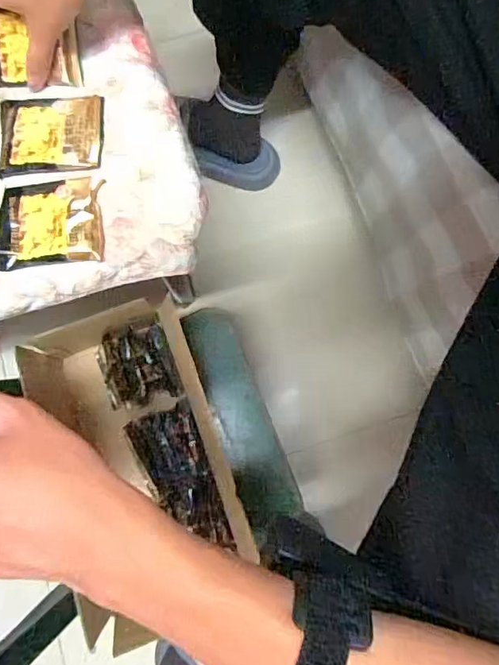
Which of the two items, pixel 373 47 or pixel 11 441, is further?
pixel 373 47

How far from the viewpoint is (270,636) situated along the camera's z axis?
0.814 feet

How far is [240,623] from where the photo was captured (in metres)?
0.25

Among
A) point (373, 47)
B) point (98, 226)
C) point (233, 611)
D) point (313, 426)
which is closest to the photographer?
point (233, 611)

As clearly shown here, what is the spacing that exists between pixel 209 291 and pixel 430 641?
25.81 inches

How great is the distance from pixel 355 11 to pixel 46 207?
335 millimetres

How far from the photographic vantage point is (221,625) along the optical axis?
251 millimetres

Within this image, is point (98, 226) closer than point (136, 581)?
No

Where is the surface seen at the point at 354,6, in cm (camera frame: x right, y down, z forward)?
(9.8, -30.5, 43.5)

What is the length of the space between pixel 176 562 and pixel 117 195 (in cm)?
29.1

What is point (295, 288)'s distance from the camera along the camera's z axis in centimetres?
90.5

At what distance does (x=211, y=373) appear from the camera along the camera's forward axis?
62.2 centimetres

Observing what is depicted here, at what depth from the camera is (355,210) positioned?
92.5cm

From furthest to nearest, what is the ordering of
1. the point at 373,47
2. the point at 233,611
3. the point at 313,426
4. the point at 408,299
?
the point at 313,426 > the point at 408,299 > the point at 373,47 > the point at 233,611

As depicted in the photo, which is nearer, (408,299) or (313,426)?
(408,299)

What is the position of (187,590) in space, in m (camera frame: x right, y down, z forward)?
(-0.030, 0.115, 0.252)

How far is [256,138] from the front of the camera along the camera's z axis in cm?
85.8

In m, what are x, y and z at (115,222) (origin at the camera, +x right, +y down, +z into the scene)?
(-0.115, -0.097, 0.416)

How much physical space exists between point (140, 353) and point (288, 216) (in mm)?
479

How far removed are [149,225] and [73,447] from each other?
0.21m

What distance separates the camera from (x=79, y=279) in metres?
0.42

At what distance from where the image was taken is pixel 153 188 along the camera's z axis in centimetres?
42.6

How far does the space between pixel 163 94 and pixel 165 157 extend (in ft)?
0.22
